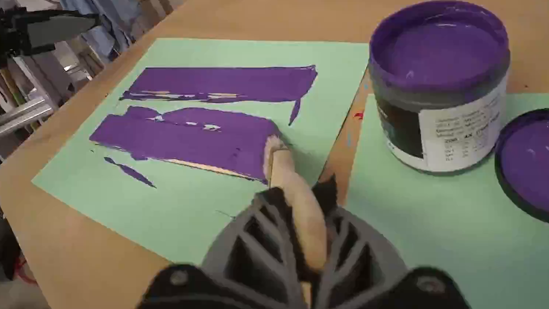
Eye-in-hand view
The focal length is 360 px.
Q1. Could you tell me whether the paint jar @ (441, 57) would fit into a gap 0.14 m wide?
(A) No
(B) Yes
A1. B

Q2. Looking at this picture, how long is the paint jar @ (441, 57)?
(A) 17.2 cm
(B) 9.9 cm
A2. B

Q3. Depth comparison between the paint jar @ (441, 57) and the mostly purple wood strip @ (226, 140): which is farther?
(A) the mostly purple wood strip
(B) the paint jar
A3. A

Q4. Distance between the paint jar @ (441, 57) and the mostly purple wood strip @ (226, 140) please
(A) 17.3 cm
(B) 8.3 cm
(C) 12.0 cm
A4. A

